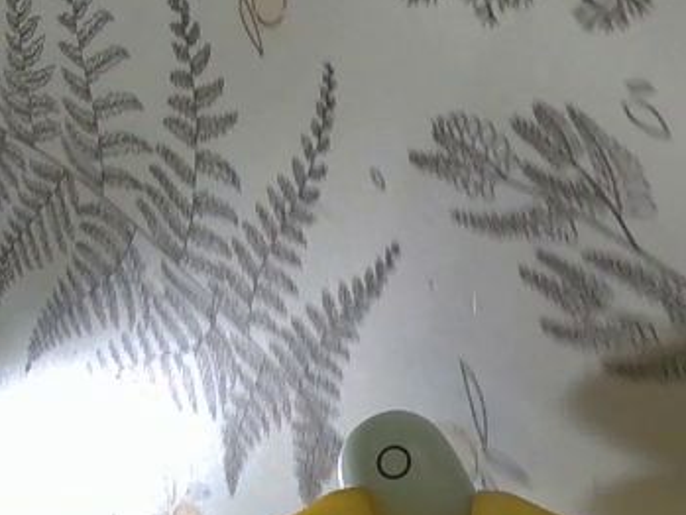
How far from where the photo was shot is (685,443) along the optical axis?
88 mm

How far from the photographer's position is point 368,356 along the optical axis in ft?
0.385

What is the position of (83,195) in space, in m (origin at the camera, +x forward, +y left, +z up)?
(0.159, 0.052, 0.012)

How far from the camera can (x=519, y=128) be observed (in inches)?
3.77

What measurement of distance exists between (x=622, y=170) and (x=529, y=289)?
2.0 cm

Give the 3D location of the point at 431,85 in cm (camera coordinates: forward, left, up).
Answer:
(10.3, -1.2, 2.3)

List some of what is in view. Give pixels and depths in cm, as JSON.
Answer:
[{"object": "fern-print tabletop", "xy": [661, 67], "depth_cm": 8.3}]

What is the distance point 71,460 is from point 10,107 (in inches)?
3.10

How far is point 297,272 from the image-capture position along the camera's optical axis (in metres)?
0.124

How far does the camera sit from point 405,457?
95 mm

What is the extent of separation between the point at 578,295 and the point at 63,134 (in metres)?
0.112

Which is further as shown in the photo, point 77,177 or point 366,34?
point 77,177

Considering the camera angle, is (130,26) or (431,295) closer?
(431,295)

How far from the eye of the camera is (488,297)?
0.336 ft

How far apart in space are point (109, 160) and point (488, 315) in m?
0.085

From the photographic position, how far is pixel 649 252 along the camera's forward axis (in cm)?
8.7

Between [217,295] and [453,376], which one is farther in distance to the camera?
[217,295]

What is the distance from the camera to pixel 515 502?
3.35 inches
